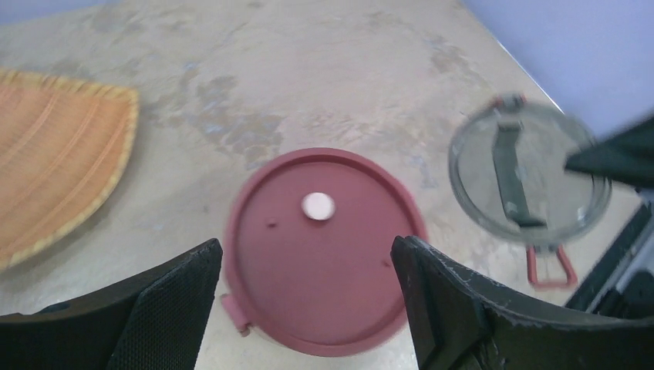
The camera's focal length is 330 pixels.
Camera-to-pixel (463, 64) range?
A. 12.2 centimetres B. 35.4 centimetres C. 20.8 centimetres D. 60.5 centimetres
Answer: D
Is the flat dark-red disc lid at (332, 293) nearer than 11 centimetres to the camera or not?
A. No B. Yes
Answer: A
What's farther from the viewpoint: pixel (403, 139) or pixel (388, 190)?
A. pixel (403, 139) B. pixel (388, 190)
Answer: A
Estimate the camera's range to pixel (312, 74).
A. 50.2 centimetres B. 98.6 centimetres
Answer: A
